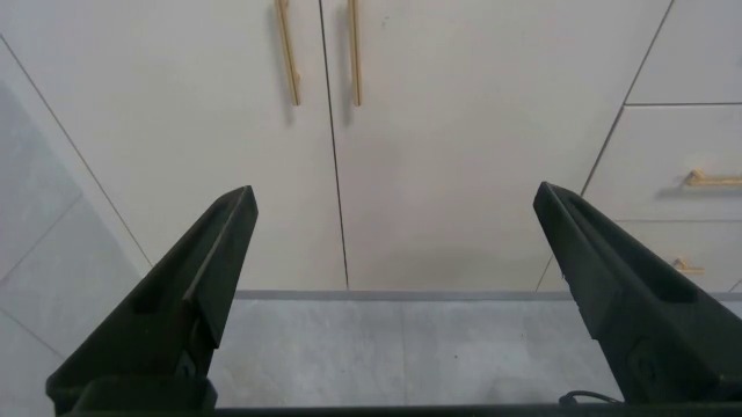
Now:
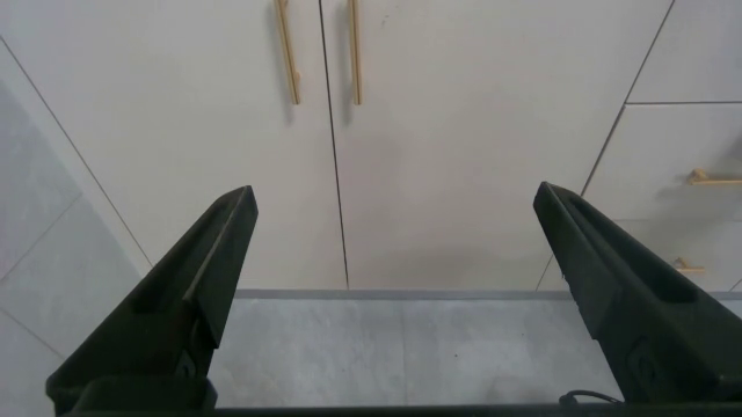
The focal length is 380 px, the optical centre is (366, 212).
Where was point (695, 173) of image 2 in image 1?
[693, 173]
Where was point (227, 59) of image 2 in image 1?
[228, 61]
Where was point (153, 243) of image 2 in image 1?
[153, 244]
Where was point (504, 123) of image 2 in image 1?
[504, 124]
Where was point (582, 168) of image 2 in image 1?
[581, 169]
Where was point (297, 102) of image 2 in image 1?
[297, 103]
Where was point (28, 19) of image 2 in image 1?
[29, 20]
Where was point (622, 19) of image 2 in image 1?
[620, 20]
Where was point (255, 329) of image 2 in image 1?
[255, 330]
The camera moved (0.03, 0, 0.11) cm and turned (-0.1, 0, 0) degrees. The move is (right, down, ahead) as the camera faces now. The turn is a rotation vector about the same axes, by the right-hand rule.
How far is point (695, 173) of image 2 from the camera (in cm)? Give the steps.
Match in image 1: (693, 173)
Lens distortion: small
Corrected for the turn = (693, 173) rotated by (0.1, 0, 0) degrees = (693, 172)
Disparity in x = 693 − 695 = -2 px, too small to triangulate
Estimated depth ≈ 59.2 cm
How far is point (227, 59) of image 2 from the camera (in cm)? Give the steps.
Match in image 1: (228, 61)
Lens distortion: small
Corrected for the turn = (228, 61) rotated by (0.1, 0, 0) degrees = (228, 60)
Disparity in x = 228 − 227 = 1 px, too small to triangulate
Estimated depth ≈ 48.8 cm
